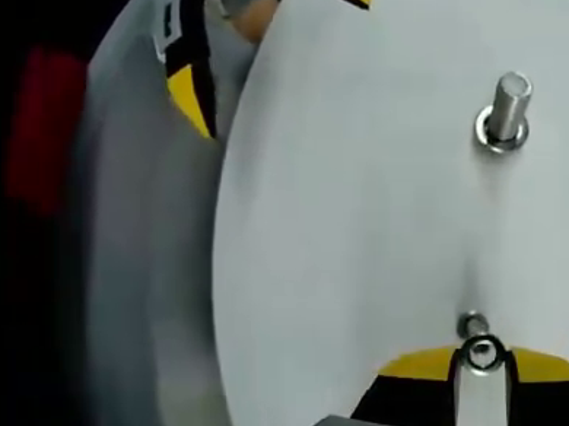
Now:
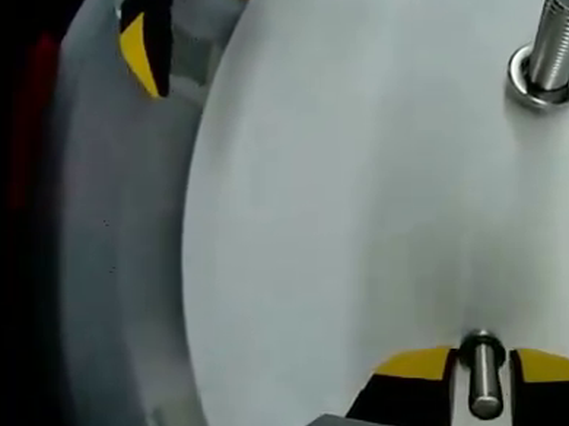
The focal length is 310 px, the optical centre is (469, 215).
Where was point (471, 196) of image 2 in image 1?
[449, 219]
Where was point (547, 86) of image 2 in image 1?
[502, 138]
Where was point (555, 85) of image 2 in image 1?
[508, 137]
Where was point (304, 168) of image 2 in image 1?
[322, 198]
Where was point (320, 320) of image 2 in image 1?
[338, 313]
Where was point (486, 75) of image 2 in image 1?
[458, 128]
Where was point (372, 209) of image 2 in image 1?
[377, 229]
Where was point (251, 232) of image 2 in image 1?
[278, 248]
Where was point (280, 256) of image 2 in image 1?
[305, 265]
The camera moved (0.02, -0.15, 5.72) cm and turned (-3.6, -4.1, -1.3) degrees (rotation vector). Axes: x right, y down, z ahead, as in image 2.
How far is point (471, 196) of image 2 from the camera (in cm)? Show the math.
In image 1: (449, 219)
Lens distortion: small
With the camera's turn undone = (449, 219) rotated by (3.6, 4.1, 1.3) degrees = (471, 199)
Parallax in y = 199 - 196 = 3 px, too small to triangulate
Depth by eye ≈ 14.0 cm
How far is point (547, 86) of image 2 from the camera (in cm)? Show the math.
In image 1: (502, 138)
Lens distortion: too large to triangulate
Depth by eye ≈ 12.6 cm
